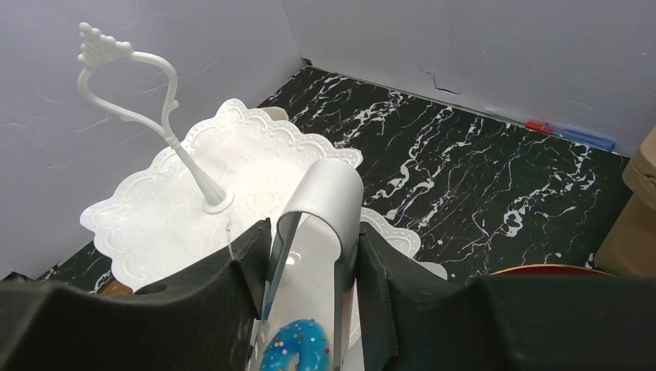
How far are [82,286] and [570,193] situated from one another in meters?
0.751

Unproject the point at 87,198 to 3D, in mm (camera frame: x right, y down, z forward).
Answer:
(-451, 17, 621)

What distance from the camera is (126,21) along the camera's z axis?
55.6 centimetres

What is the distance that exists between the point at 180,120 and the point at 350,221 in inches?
26.32

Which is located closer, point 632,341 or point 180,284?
point 632,341

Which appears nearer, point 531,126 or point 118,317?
point 118,317

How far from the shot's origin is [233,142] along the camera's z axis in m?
0.260

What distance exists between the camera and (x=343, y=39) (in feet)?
2.370

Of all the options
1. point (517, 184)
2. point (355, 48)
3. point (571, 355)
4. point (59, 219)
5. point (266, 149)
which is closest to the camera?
point (571, 355)

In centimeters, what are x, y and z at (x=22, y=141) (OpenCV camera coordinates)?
(-48.0, -7.4, 52.0)

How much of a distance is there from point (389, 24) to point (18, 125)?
2.088ft

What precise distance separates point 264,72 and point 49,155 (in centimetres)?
45.8

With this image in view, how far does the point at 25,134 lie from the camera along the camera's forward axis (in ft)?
1.705

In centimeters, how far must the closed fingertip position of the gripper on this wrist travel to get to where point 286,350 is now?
12.7

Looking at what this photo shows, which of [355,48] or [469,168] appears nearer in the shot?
[469,168]

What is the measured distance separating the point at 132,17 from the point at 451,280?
64.5 centimetres

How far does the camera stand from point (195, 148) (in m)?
0.265

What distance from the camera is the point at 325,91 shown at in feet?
2.408

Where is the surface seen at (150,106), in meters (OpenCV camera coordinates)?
(-0.342, -0.159, 0.639)

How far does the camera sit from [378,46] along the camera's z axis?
2.208 feet

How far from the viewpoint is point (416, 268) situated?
0.290ft

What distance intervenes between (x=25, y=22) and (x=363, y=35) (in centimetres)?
54.7

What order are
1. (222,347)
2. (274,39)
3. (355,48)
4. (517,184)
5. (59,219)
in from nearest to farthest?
(222,347) → (517,184) → (59,219) → (355,48) → (274,39)

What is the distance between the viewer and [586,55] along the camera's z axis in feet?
1.443

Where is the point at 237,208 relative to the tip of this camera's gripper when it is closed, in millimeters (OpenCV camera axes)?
(-51, -5, 67)

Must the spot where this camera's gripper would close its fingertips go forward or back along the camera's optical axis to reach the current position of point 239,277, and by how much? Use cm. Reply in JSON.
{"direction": "back", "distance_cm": 5.9}

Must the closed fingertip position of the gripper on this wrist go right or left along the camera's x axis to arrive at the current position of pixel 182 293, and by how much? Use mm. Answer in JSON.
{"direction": "left", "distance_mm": 22}
